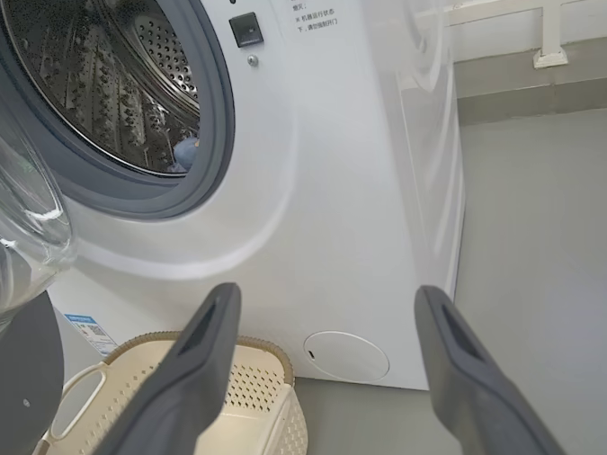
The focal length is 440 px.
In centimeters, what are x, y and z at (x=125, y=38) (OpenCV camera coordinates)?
(-26.6, -28.4, 66.8)

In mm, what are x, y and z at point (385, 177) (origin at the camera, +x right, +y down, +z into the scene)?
(64, -38, 342)

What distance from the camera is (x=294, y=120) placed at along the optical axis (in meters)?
0.350

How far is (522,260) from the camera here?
0.657 metres

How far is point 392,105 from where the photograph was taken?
0.330 meters

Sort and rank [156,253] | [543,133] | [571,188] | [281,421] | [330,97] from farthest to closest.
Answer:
[543,133], [571,188], [156,253], [281,421], [330,97]

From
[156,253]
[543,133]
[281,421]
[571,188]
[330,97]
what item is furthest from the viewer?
[543,133]

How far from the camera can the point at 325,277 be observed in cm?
43.9

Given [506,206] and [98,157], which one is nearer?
[98,157]

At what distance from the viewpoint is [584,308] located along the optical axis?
0.557 meters

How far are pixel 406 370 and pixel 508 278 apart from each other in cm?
24.7

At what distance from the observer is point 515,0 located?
2.943 ft

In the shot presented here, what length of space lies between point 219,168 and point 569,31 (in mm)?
985

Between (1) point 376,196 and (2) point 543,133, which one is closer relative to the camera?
(1) point 376,196

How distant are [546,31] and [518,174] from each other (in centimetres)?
35.3

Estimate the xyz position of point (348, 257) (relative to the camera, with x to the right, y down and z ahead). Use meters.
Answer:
(0.043, 0.029, 0.412)

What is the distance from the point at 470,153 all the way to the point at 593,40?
0.414 metres

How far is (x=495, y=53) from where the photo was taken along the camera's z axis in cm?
103.6

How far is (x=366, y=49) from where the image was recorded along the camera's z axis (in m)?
0.289

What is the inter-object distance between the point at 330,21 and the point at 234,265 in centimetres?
27.7

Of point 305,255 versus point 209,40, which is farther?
point 305,255

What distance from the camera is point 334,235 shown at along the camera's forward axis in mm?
399

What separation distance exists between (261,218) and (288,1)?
0.209 metres
